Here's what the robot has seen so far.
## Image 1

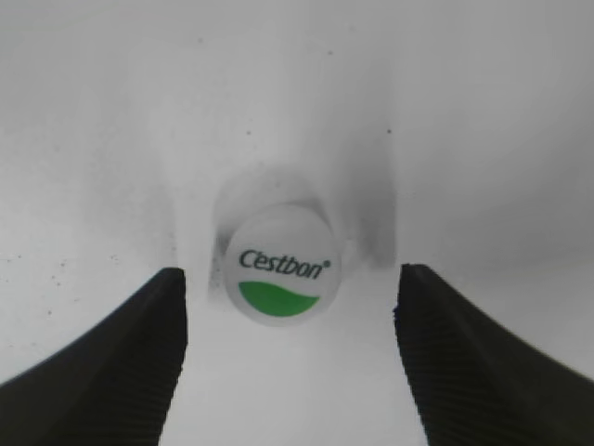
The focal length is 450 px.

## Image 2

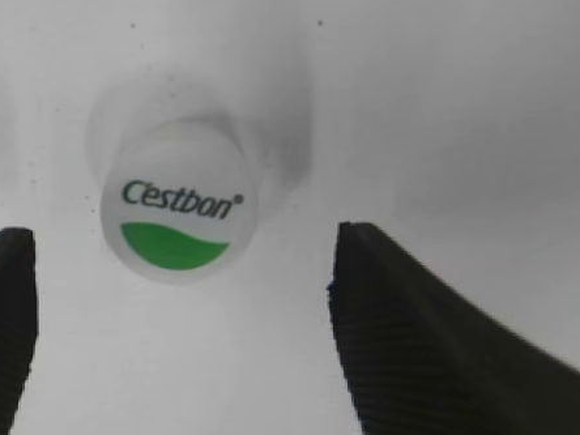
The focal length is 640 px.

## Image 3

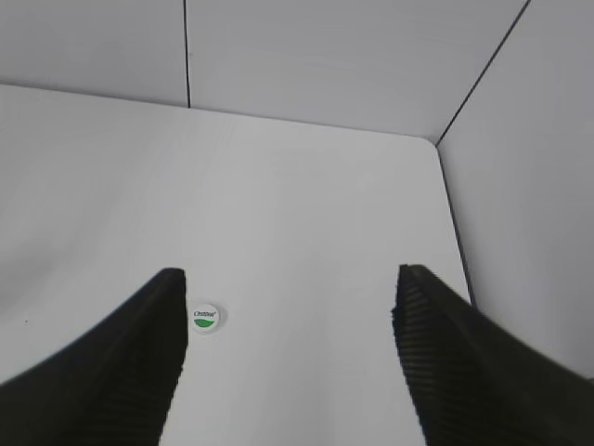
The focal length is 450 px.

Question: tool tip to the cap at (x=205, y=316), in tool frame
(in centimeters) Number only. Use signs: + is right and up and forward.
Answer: [-9, -24, +30]

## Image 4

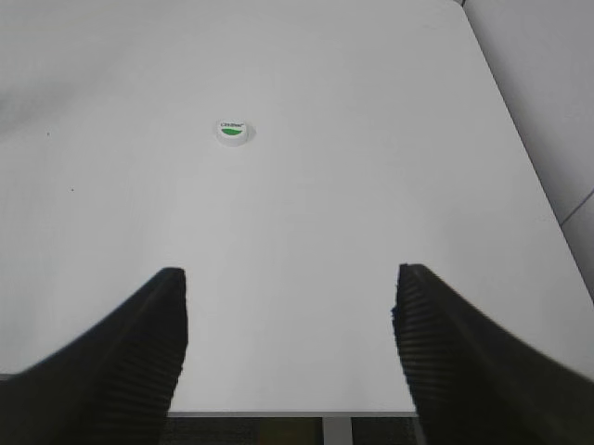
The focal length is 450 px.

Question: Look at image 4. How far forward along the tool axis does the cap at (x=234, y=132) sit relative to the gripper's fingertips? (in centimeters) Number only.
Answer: 36

